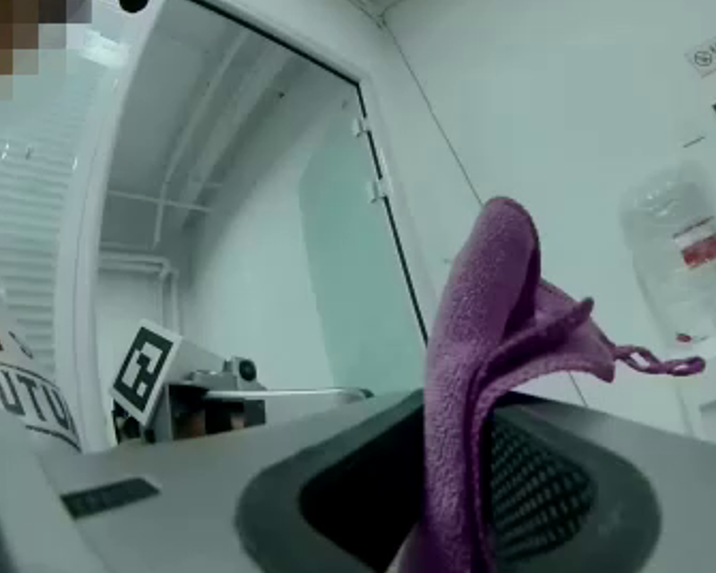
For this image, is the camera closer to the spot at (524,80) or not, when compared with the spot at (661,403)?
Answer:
No.
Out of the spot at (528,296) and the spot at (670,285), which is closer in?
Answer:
The spot at (528,296).
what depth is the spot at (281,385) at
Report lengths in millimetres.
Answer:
2185mm.
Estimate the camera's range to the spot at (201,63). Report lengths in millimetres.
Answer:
2148mm.
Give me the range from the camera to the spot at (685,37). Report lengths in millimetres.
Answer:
491mm.
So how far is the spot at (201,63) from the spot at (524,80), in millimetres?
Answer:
2393mm.
